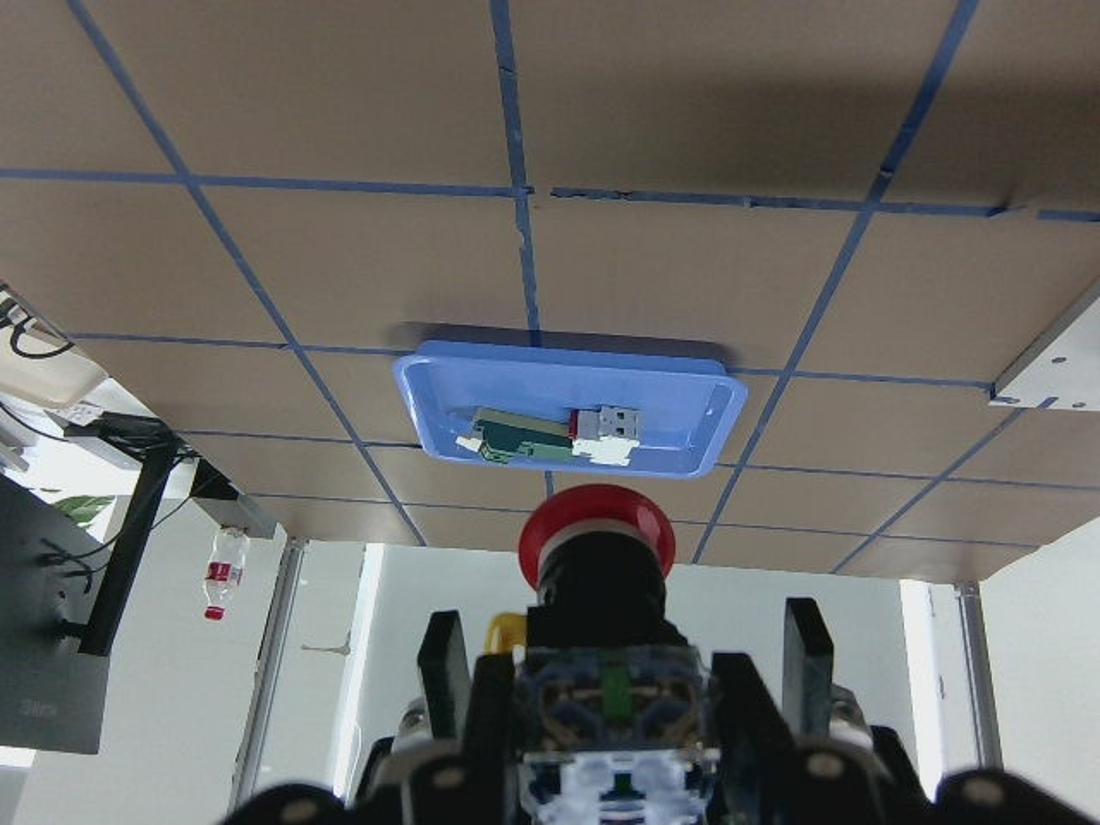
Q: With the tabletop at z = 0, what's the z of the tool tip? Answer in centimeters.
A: 35.4
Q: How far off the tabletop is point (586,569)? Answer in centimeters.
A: 32.4
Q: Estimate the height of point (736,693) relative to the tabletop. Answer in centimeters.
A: 35.4
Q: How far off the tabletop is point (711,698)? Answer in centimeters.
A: 35.4
